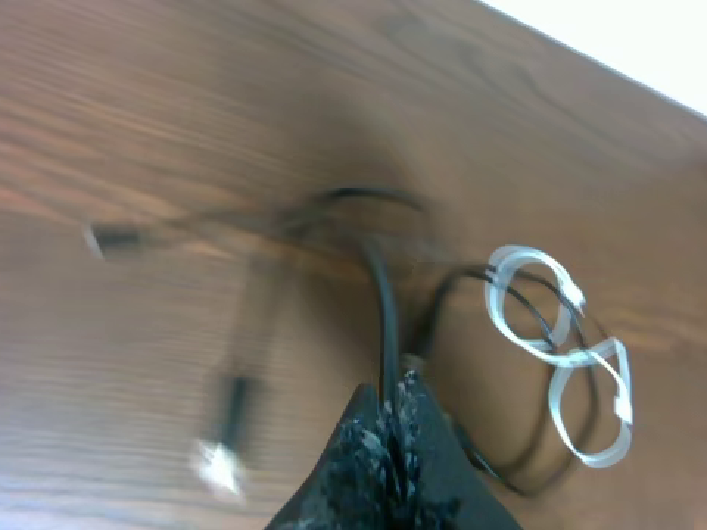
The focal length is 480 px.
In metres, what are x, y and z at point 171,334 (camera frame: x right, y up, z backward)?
(-0.121, -0.047, -0.328)

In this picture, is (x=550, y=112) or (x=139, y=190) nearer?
(x=139, y=190)

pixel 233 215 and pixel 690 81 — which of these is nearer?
pixel 233 215

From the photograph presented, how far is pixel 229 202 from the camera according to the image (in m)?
0.366

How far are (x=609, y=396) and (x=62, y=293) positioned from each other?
476 millimetres

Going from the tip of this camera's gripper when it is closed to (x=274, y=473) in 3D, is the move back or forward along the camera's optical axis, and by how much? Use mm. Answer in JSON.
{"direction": "forward", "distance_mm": 234}

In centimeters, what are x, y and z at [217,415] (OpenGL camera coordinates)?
(-9.0, -10.1, -32.5)

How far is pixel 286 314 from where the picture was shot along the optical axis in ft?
1.184

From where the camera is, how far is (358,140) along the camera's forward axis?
0.426m

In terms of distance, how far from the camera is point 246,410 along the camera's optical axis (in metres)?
0.333

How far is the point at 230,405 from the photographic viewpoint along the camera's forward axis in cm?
33.0

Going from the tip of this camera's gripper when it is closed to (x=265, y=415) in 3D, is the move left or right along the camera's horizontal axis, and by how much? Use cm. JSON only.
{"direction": "left", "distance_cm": 6.6}

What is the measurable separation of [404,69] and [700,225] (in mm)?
453

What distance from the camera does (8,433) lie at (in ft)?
0.931

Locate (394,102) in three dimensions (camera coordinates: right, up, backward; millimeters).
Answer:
(39, 155, -453)

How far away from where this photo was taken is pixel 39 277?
309 mm

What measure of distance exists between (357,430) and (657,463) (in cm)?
52.1

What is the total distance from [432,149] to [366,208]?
101mm

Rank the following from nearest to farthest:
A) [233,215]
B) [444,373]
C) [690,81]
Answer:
[233,215], [444,373], [690,81]

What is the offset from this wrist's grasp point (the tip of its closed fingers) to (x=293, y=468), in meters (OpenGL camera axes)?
(-0.047, -0.107, -0.239)

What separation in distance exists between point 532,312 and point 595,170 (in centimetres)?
21.7

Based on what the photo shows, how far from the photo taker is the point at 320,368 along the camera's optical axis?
0.359m

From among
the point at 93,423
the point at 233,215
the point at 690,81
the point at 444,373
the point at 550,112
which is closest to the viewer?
the point at 93,423

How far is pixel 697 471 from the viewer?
1.568 feet

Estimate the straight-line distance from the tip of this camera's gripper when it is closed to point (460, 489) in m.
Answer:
0.036

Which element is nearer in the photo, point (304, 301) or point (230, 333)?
point (230, 333)

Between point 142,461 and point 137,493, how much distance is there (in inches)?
0.73
